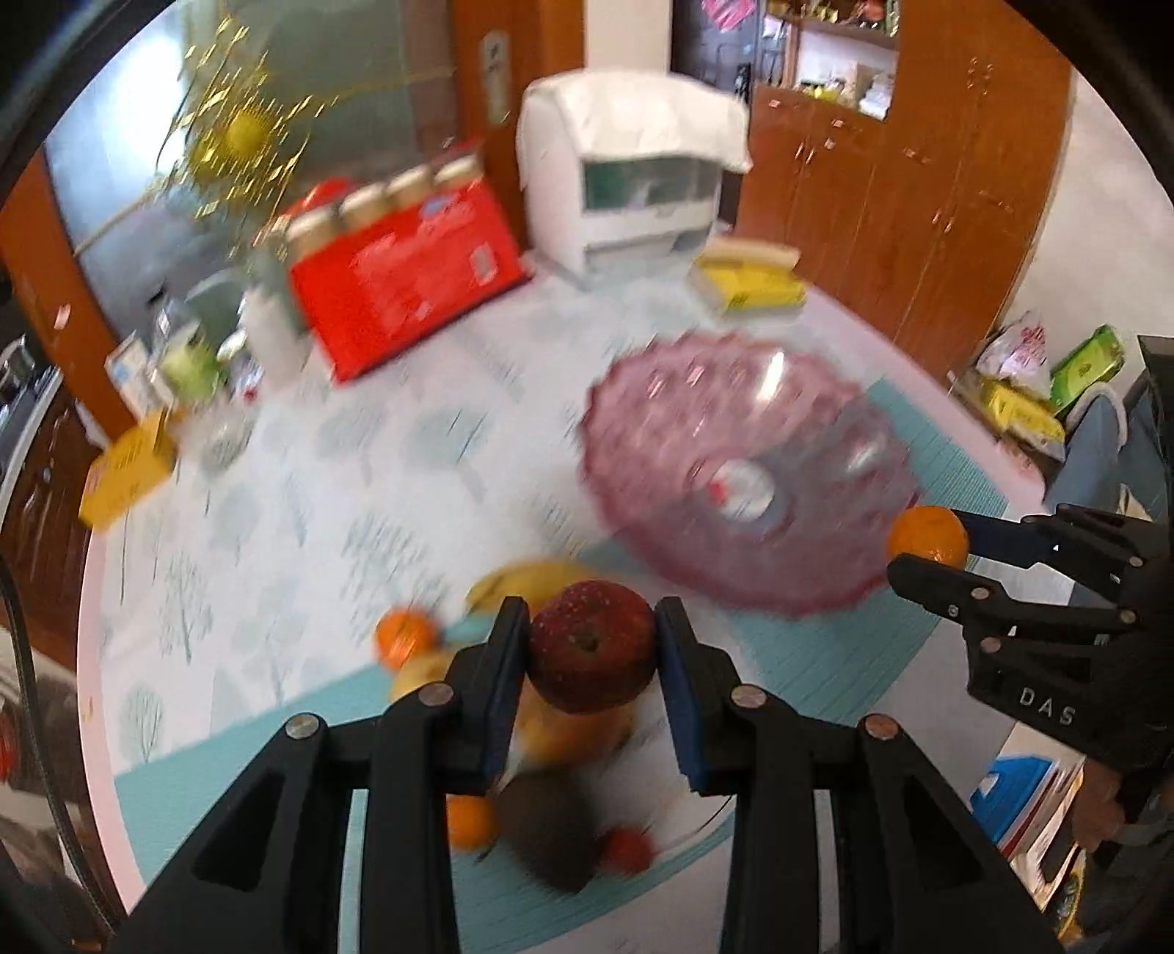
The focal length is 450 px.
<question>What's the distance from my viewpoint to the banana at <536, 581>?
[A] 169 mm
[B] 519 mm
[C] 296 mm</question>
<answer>[C] 296 mm</answer>
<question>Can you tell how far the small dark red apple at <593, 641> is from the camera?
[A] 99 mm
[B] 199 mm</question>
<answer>[A] 99 mm</answer>
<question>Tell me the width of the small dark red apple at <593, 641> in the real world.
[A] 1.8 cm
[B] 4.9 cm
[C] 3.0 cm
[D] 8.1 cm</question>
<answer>[C] 3.0 cm</answer>
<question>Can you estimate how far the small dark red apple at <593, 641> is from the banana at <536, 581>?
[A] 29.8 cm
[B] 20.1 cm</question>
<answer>[B] 20.1 cm</answer>
